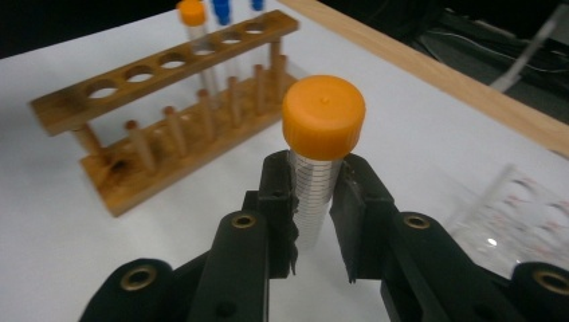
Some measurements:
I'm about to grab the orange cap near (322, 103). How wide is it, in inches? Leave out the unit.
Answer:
0.6
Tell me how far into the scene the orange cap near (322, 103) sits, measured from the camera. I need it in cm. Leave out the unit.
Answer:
5.7
